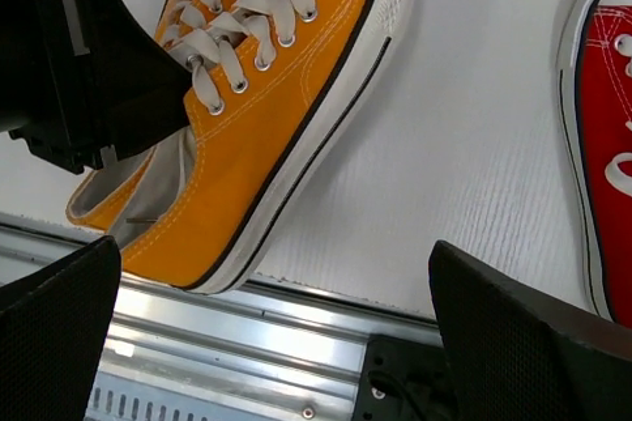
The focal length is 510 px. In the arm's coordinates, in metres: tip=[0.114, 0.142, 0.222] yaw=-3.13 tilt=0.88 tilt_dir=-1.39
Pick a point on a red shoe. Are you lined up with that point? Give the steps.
Red shoe: pixel (630, 39)
Going straight down, the gripper lands at: (340, 214)
Gap right in the picture: about 0.167 m
Gap up in the picture: about 0.104 m
Picture right, in the arm's axes = (cos(yaw), sin(yaw)) = (cos(-3.13), sin(-3.13)) = (-1.000, -0.012)
Picture up, in the arm's axes = (-sin(yaw), cos(yaw)) = (0.012, -1.000)
Move = gap right * picture right + gap up * picture up = 0.167 * (-1.000, -0.012) + 0.104 * (0.012, -1.000) = (-0.166, -0.106) m
Goal = tip + move = (0.114, 0.142) + (-0.166, -0.106) = (-0.052, 0.036) m
Length of the move = sqrt((-0.166)^2 + (-0.106)^2) = 0.197 m
Lined up (within 0.02 m)? 0.197 >= 0.02, so no
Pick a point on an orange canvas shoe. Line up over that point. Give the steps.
Orange canvas shoe: pixel (285, 66)
Going straight down, the gripper lands at: (340, 214)
Gap right in the picture: about -0.018 m
Gap up in the picture: about 0.080 m
Picture right, in the arm's axes = (cos(yaw), sin(yaw)) = (cos(-3.13), sin(-3.13)) = (-1.000, -0.012)
Picture up, in the arm's axes = (-sin(yaw), cos(yaw)) = (0.012, -1.000)
Move = gap right * picture right + gap up * picture up = -0.018 * (-1.000, -0.012) + 0.080 * (0.012, -1.000) = (0.019, -0.080) m
Goal = tip + move = (0.114, 0.142) + (0.019, -0.080) = (0.133, 0.062) m
Length of the move = sqrt(0.019^2 + (-0.080)^2) = 0.082 m
Lined up before the move (within 0.02 m)? 0.082 >= 0.02, so no
